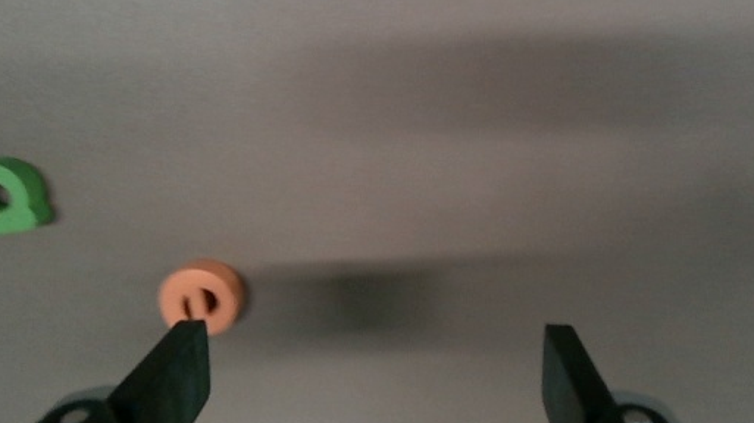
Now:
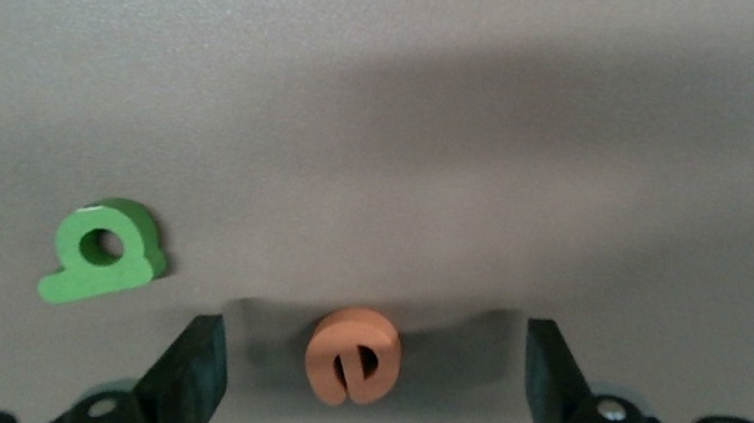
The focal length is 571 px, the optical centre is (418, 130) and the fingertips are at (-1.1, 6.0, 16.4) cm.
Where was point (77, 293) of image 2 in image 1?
out of view
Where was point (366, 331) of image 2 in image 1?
[208, 278]
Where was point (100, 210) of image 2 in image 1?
out of view
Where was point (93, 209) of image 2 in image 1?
out of view
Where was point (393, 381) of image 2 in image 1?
[229, 317]
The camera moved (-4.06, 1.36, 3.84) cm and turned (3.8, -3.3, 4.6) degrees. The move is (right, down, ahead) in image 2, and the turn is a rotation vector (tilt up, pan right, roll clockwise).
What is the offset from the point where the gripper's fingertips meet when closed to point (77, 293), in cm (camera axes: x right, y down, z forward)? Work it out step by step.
Match in image 1: out of view, so can't triangulate
Depth by eye ≈ 15.0 cm
Right of the camera = (x − centre x) × depth / focal length = (77 − 418) × 15.0 / 571 = -9.0 cm
Down from the camera = (y − centre y) × depth / focal length = (293 − 130) × 15.0 / 571 = 4.3 cm
From the fingertips = (right, down, depth) − fingertips = (-9.0, 4.3, 15.0) − (-1.1, 6.0, 16.4) = (-7.9, -1.7, -1.4) cm
If I closed now, would that point be between the fingertips? no
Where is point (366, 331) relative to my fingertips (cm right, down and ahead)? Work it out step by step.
Match in image 1: (208, 278)
Lens distortion: small
Without the rotation = (208, 278) rotated by (-3.8, 3.3, -4.6) degrees = (255, 331)
Shift in x = 255 − 366 = -111 px
Pixels from centre = 255 − 418 = -163 px
Depth = (focal length × move right − pixels from centre × move ahead) / shift = (571 × (-4.06) − (-163) × 3.84) / (-111) = (-2318.26 − (-625.92)) / (-111) = -1692.34 / (-111) = 15.2 cm
Right of the camera = (x − centre x) × depth / focal length = (366 − 418) × 15.2 / 571 = -1.4 cm
Down from the camera = (y − centre y) × depth / focal length = (331 − 130) × 15.2 / 571 = 5.4 cm
From the fingertips = (right, down, depth) − fingertips = (-1.4, 5.4, 15.2) − (-1.1, 6.0, 16.4) = (-0.3, -0.6, -1.2) cm
If I closed now, would that point be between the fingertips? yes
